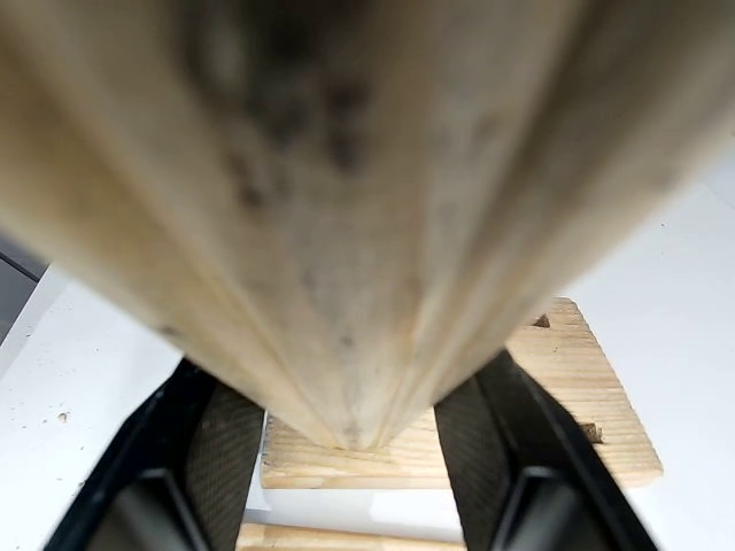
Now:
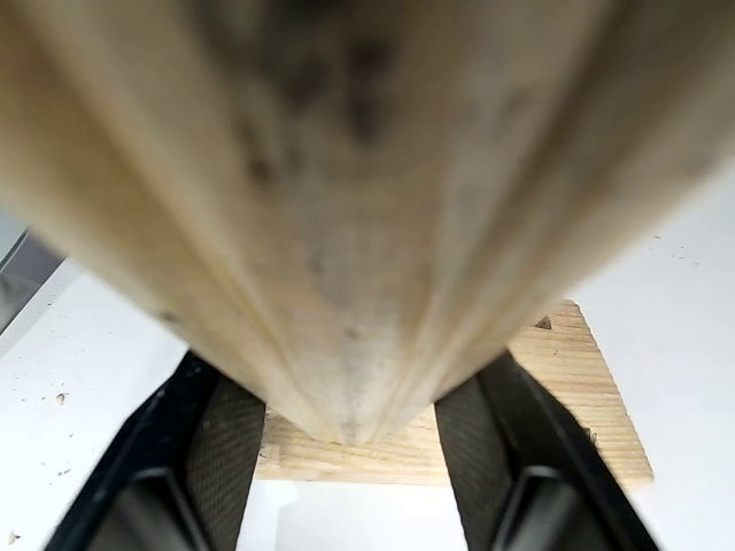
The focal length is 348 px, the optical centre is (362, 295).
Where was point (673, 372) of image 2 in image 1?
[615, 288]
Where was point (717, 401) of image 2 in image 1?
[657, 305]
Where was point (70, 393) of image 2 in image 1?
[71, 411]
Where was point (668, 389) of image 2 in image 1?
[614, 303]
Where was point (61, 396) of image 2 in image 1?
[63, 415]
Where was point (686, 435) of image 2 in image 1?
[636, 337]
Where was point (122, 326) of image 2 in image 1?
[109, 342]
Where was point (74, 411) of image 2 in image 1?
[78, 426]
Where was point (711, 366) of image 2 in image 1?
[646, 278]
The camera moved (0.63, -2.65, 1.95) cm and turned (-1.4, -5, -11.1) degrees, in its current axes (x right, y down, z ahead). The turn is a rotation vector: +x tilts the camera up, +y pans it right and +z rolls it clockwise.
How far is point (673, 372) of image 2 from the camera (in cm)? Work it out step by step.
Match in image 1: (615, 288)
Lens distortion: small
With the camera's turn undone = (615, 288) rotated by (1.4, 5, 11.1) degrees = (661, 334)
Parallax in y = 334 - 372 = -38 px
Pixels from centre = 334 - 295 = 39 px
Depth = (focal length · move down - pixels from centre · move ahead) / parallax = (348 · (-2.65) - 39 · 1.95) / (-38) = (-922.2 - 76.05) / (-38) = -998.25 / (-38) = 26.3 cm
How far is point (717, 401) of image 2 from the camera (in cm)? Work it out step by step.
Match in image 1: (657, 305)
Lens distortion: small
With the camera's turn undone = (657, 305) rotated by (1.4, 5, 11.1) degrees = (705, 361)
Parallax in y = 361 - 401 = -40 px
Pixels from centre = 361 - 295 = 66 px
Depth = (focal length · move down - pixels from centre · move ahead) / parallax = (348 · (-2.65) - 66 · 1.95) / (-40) = (-922.2 - 128.7) / (-40) = -1050.9 / (-40) = 26.3 cm
